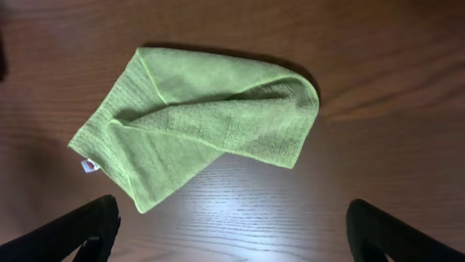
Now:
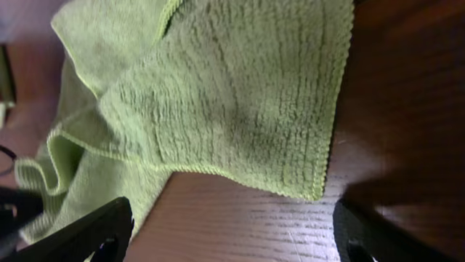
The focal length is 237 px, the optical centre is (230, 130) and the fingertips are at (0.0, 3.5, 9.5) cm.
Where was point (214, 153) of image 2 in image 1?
[250, 147]
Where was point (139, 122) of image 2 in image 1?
[219, 127]
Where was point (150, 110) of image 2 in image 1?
[228, 124]
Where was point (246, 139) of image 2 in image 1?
[270, 143]
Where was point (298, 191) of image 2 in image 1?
[287, 165]
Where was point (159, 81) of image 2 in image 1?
[239, 114]
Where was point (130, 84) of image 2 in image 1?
[221, 110]
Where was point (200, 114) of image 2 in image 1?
[252, 131]
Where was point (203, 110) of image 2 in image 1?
[254, 129]
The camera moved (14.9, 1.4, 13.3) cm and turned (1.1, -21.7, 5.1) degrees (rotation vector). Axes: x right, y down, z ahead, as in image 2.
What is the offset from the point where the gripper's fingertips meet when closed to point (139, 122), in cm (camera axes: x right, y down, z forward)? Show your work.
Match in image 1: (219, 127)
Lens distortion: small
Without the rotation = (219, 127) rotated by (-1.1, 21.7, -5.1) degrees = (312, 128)
Parallax in x = 312 - 139 = 173 px
Pixels from centre = 312 - 230 = 82 px
Depth = (focal length × move right - pixels from centre × move ahead) / parallax = (237 × 14.9 - 82 × 13.3) / 173 = (3531.3 - 1090.6) / 173 = 2440.7 / 173 = 14.1 cm
Right of the camera = (x - centre x) × depth / focal length = (139 - 230) × 14.1 / 237 = -5.4 cm
Down from the camera = (y - centre y) × depth / focal length = (122 - 130) × 14.1 / 237 = -0.5 cm
Offset = (right, down, depth) - fingertips = (-5.4, -0.5, 14.1) - (0.0, 3.5, 9.5) = (-5.4, -4.0, 4.6) cm
Between the fingers? no
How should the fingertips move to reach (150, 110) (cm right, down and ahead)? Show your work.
Match in image 1: (228, 124)
Lens distortion: small
Without the rotation = (228, 124) rotated by (-1.1, 21.7, -5.1) degrees = (321, 124)
Parallax in x = 321 - 150 = 171 px
Pixels from centre = 321 - 230 = 91 px
Depth = (focal length × move right - pixels from centre × move ahead) / parallax = (237 × 14.9 - 91 × 13.3) / 171 = (3531.3 - 1210.3) / 171 = 2321 / 171 = 13.6 cm
Right of the camera = (x - centre x) × depth / focal length = (150 - 230) × 13.6 / 237 = -4.6 cm
Down from the camera = (y - centre y) × depth / focal length = (110 - 130) × 13.6 / 237 = -1.1 cm
Offset = (right, down, depth) - fingertips = (-4.6, -1.1, 13.6) - (0.0, 3.5, 9.5) = (-4.6, -4.6, 4.1) cm
Between the fingers? no
